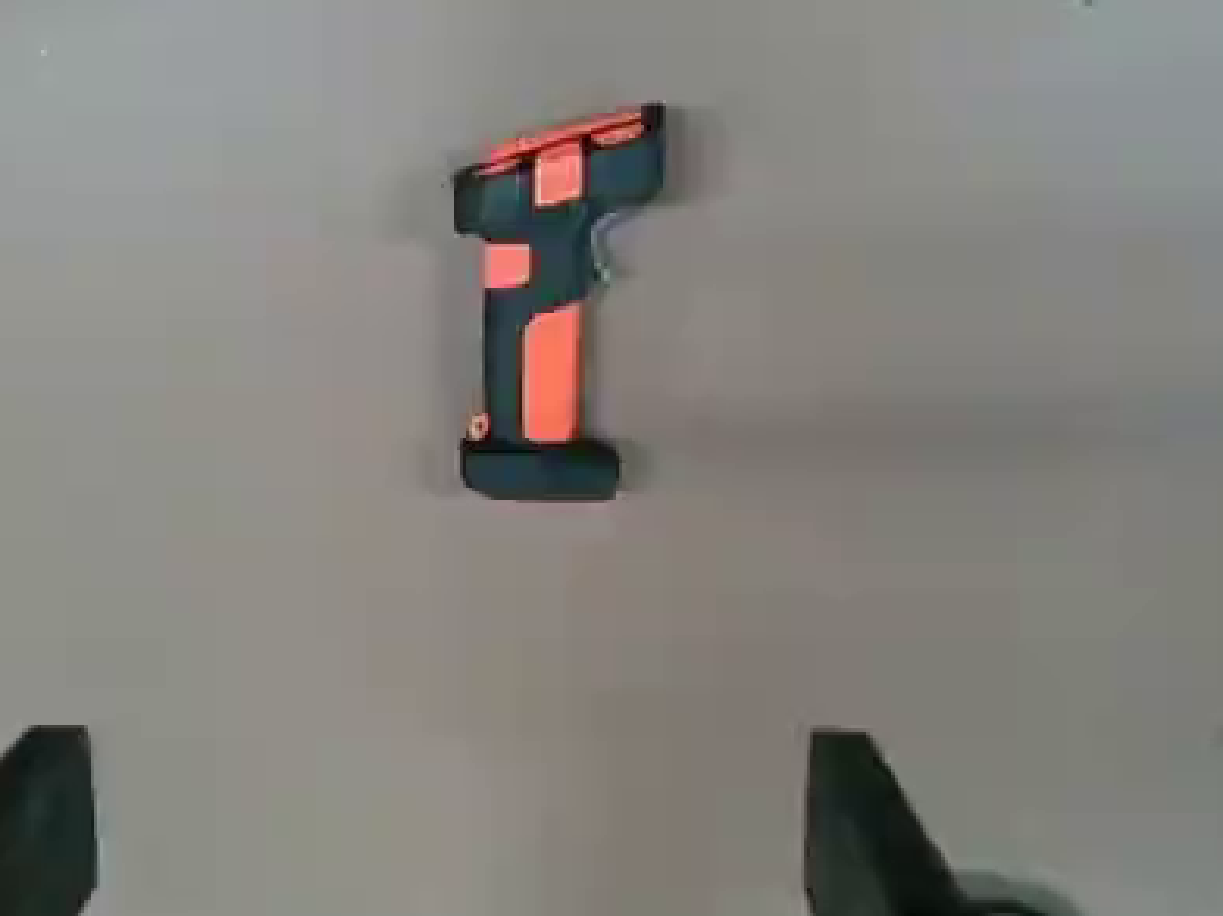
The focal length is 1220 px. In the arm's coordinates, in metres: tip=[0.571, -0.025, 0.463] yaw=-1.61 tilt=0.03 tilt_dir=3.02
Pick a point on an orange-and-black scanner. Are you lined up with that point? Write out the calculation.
Orange-and-black scanner: pixel (539, 198)
Where the gripper would land: (522, 320)
Offset right in the image ≈ 0.009 m
Offset up in the image ≈ 0.059 m
Image right, in the arm's axes = (cos(yaw), sin(yaw)) = (cos(-1.61), sin(-1.61)) = (-0.039, -0.999)
Image up, in the arm's axes = (-sin(yaw), cos(yaw)) = (0.999, -0.039)
Move = offset right × image right + offset up × image up = 0.009 × (-0.039, -0.999) + 0.059 × (0.999, -0.039) = (0.059, -0.011) m
New position = tip + move = (0.571, -0.025) + (0.059, -0.011) = (0.630, -0.036) m
Length of the move = √(0.059² + (-0.011)²) = 0.060 m
Lined up (within 0.02 m)? 0.060 ≥ 0.02, so no
